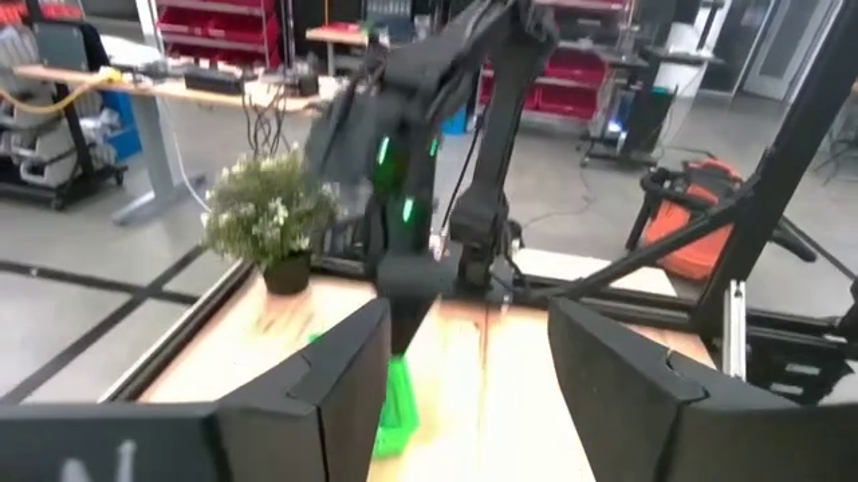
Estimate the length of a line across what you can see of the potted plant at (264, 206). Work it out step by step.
Real span ≈ 14.2 cm
Edges: (222, 176), (310, 239)
Span in pixels = √((310 − 222)² + (239 − 176)²) = 108 px
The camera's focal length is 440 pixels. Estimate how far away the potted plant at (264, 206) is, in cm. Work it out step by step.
Depth = focal length × real span ÷ span in pixels = 440 × 14.2 ÷ 108 = 57.9 cm
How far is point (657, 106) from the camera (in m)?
3.57
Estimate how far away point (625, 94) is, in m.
3.76
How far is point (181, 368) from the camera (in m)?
0.54
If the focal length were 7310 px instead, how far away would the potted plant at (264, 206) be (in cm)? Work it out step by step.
Depth = focal length × real span ÷ span in pixels = 7310 × 14.2 ÷ 108 = 961.1 cm
